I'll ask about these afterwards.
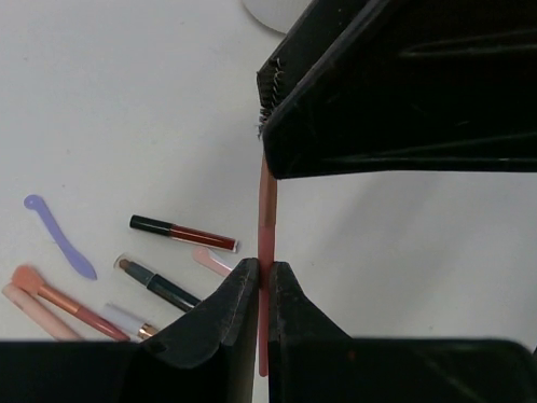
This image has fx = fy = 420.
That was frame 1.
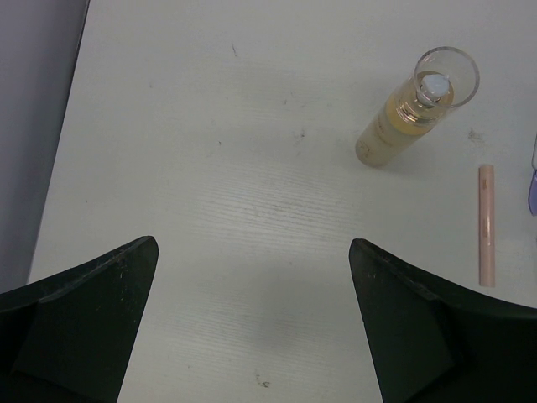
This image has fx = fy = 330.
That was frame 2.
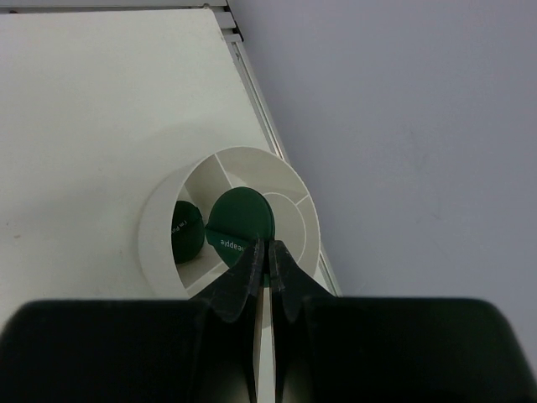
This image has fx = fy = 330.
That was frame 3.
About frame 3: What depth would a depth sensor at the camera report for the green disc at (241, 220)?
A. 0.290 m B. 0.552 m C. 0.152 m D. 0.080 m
C
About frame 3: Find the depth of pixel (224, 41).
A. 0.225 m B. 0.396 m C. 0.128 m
B
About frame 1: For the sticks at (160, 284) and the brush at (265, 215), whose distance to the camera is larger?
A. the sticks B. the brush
A
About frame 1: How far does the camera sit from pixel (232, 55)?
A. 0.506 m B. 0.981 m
A
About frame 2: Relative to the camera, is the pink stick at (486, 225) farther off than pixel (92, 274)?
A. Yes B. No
A
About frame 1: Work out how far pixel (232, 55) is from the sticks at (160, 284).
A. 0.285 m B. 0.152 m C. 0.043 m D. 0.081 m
A
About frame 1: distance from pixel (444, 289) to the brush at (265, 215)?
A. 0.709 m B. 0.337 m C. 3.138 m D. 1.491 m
B
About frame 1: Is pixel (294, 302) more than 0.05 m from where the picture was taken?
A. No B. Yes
B
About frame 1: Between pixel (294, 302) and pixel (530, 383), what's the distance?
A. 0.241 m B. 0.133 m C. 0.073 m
C
